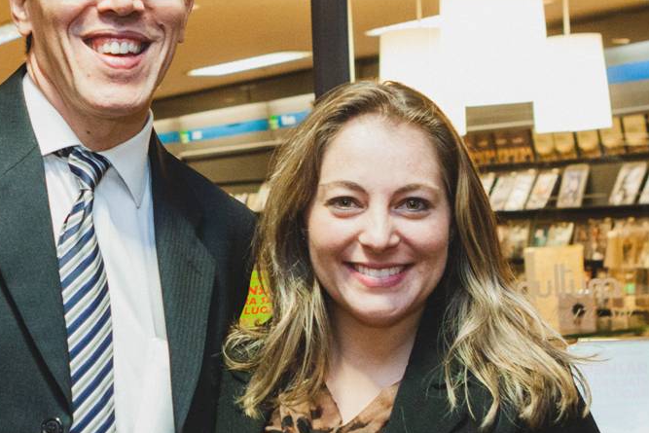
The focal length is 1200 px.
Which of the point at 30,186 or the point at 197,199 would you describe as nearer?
the point at 30,186

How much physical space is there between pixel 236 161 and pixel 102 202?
6.65 ft

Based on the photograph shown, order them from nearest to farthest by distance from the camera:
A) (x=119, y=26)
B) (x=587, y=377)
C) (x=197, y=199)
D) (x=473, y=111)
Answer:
1. (x=119, y=26)
2. (x=197, y=199)
3. (x=587, y=377)
4. (x=473, y=111)

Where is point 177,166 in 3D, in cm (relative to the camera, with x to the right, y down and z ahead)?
(-24, -8, 198)

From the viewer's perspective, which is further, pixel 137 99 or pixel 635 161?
pixel 635 161

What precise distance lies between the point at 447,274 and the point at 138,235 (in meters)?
0.47

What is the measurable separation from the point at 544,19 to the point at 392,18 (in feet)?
1.81

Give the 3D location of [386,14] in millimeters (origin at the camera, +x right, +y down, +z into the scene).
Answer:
(189, -620, 3695)

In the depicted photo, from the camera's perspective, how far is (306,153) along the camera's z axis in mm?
1812

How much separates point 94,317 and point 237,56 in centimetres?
227

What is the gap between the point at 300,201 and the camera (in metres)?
1.84

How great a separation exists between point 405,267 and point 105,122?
1.57 feet

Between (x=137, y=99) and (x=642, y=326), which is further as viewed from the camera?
(x=642, y=326)

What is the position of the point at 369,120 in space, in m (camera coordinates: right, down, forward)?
(0.06, -0.14, 1.77)

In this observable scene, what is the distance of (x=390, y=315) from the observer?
5.69ft

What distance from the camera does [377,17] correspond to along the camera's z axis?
12.1ft

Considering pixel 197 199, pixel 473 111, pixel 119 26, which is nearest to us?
pixel 119 26

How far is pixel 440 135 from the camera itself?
176 centimetres

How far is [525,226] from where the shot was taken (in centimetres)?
425

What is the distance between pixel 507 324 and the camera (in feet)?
5.77

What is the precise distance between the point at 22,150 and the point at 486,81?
2406 mm

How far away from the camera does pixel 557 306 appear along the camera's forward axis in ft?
12.7

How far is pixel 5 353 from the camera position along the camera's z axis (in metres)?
1.53
